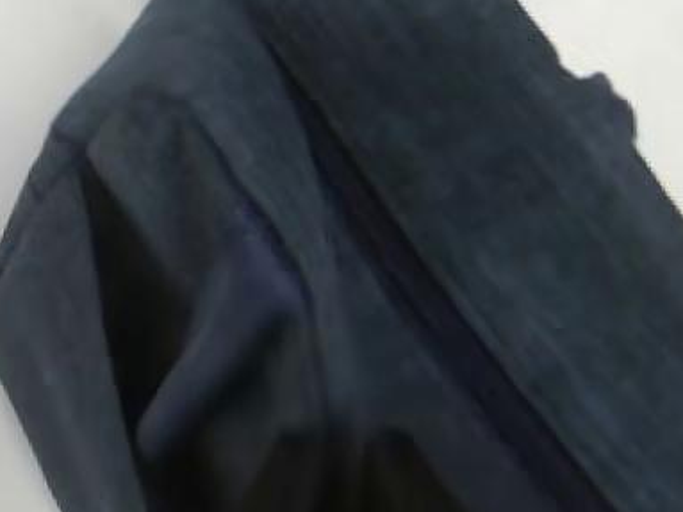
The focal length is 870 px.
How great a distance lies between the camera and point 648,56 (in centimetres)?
33.0

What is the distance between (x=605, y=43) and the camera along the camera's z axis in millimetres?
330

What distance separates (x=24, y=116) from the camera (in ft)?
1.03

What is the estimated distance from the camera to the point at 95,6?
328mm

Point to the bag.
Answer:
[507,229]

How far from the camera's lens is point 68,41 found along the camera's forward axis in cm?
32.3
